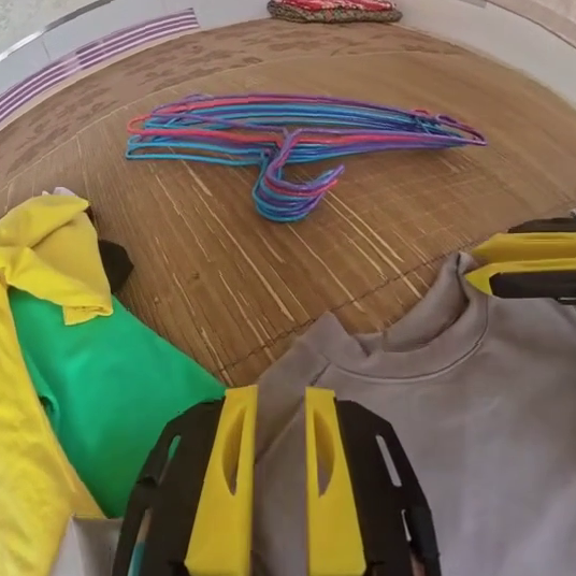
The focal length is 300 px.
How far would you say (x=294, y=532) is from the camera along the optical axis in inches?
5.09

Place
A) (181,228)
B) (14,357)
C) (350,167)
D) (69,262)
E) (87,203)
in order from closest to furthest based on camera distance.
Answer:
1. (14,357)
2. (69,262)
3. (87,203)
4. (181,228)
5. (350,167)

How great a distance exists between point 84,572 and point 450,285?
340 mm

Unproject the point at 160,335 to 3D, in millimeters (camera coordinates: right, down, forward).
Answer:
(-113, 37, 254)

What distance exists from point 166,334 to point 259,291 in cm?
9.1

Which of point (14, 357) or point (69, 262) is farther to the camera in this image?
point (69, 262)

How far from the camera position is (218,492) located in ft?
0.21

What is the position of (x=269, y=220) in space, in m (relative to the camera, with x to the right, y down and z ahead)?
(-0.020, -0.073, 0.332)

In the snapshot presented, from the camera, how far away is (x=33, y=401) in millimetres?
151

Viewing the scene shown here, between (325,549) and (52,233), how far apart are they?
0.33 metres

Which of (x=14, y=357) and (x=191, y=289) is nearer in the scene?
(x=14, y=357)

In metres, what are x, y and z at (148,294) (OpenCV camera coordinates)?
(-0.135, 0.001, 0.283)

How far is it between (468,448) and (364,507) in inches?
6.50

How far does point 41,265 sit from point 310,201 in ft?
0.82

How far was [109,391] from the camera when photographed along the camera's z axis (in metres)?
0.19

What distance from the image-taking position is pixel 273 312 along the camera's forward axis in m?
0.26

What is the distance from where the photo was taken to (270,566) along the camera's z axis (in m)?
0.12

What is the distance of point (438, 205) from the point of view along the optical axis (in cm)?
34.7

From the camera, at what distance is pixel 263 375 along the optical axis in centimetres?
20.9

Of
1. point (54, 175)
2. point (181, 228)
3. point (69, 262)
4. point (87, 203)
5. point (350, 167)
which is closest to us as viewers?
point (69, 262)

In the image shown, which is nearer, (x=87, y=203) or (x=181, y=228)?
(x=87, y=203)

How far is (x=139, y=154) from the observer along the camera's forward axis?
46.1 cm

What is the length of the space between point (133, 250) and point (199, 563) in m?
0.33
